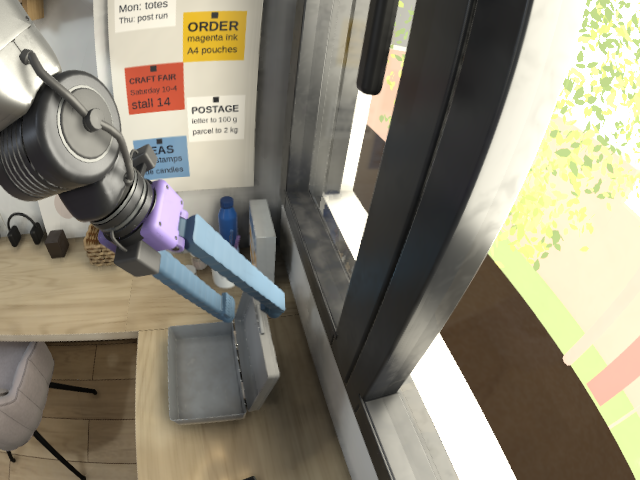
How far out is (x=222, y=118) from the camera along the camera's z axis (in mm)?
768

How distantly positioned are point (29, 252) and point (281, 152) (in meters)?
1.016

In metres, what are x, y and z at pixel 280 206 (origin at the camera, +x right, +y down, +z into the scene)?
(-0.122, -0.103, 1.014)

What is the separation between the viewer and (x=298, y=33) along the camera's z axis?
0.545 metres

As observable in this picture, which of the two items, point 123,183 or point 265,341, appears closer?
point 123,183

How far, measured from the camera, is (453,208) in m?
0.211

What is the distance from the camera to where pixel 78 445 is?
101.7 centimetres

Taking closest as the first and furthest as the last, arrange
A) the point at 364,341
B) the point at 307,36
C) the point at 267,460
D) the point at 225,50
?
the point at 364,341
the point at 307,36
the point at 267,460
the point at 225,50

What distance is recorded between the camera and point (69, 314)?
0.759 meters

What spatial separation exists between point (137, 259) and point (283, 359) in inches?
23.70

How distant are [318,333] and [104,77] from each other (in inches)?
31.37

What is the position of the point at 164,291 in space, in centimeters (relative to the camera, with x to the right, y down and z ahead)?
(-45.7, 15.1, 89.2)

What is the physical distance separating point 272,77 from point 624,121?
525.1 centimetres

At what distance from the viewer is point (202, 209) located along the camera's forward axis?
0.940 meters

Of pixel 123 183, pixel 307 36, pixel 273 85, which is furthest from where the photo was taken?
pixel 273 85

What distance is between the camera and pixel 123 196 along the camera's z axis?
0.776 feet

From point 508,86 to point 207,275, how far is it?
95.0cm

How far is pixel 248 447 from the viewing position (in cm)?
60.1

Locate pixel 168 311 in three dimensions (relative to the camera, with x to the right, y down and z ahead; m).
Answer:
(-0.422, 0.199, 0.841)

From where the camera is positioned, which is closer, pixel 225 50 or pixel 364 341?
pixel 364 341

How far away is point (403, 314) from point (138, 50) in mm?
762

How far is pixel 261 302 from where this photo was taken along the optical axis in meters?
0.483

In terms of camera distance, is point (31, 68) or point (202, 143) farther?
point (202, 143)
